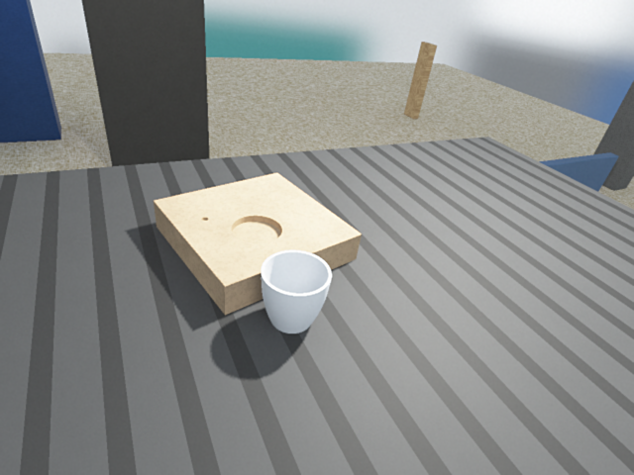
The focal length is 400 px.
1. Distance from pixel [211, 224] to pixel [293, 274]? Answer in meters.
0.106 meters
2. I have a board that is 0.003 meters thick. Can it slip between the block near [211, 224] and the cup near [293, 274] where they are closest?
Yes
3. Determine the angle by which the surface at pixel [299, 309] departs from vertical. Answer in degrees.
6°
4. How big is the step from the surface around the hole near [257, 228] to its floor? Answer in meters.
0.008 meters
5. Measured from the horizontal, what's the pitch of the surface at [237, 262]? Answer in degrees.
0°
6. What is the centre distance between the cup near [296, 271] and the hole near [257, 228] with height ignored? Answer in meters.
0.096 meters
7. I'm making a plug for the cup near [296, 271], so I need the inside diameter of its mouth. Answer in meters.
0.053 meters
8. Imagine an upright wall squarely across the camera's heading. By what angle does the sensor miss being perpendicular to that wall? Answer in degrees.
56°
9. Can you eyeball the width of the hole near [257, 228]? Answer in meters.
0.051 meters
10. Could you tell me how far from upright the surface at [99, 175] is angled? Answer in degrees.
90°
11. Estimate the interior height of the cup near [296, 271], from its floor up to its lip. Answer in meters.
0.050 meters
